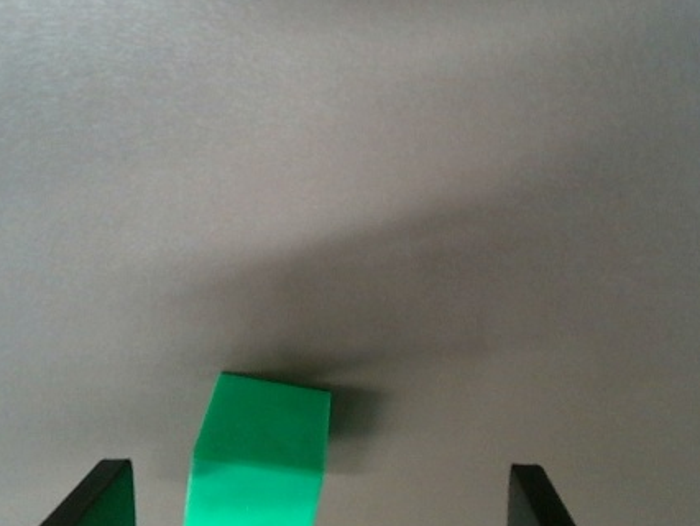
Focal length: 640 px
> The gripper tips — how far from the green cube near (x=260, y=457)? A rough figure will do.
2 centimeters
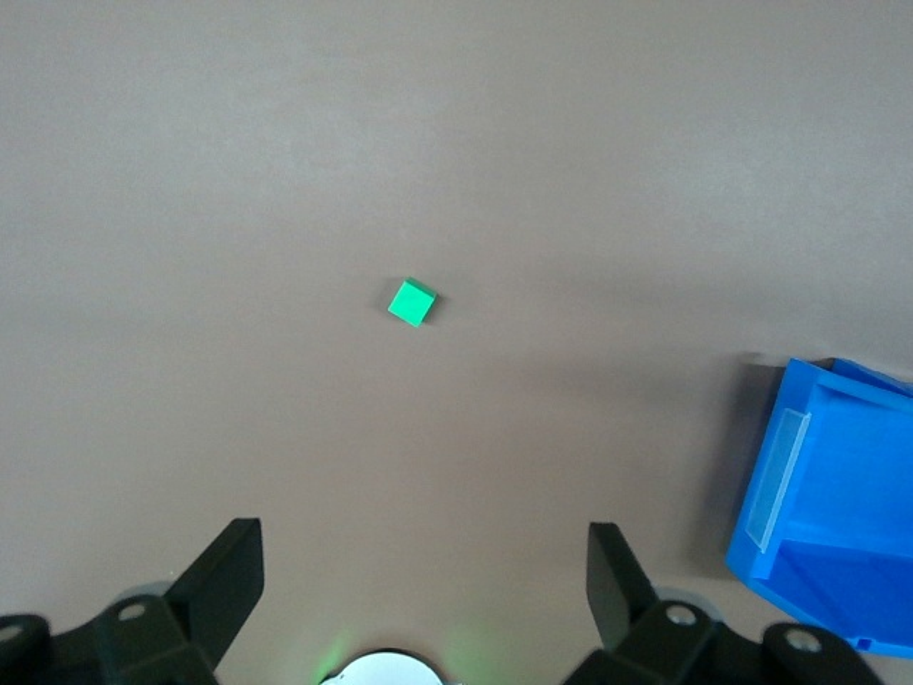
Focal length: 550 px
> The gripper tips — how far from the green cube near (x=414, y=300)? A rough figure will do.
41 centimeters
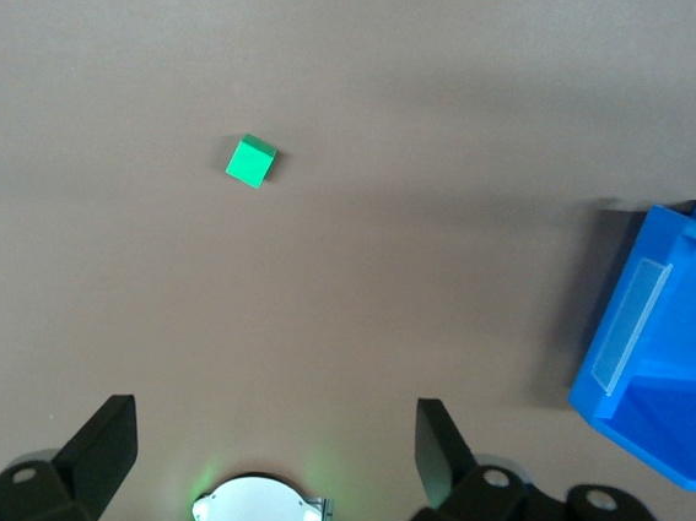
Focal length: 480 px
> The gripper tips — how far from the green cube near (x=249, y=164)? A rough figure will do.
33 centimeters
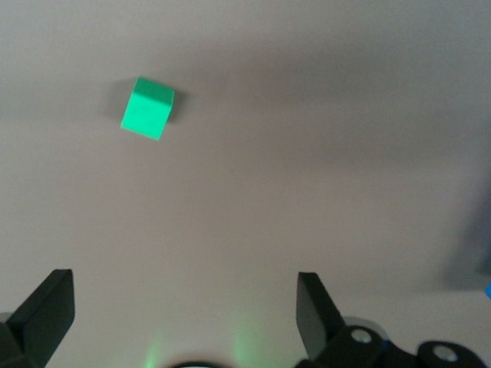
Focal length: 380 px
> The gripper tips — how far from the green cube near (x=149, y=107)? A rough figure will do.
19 centimeters
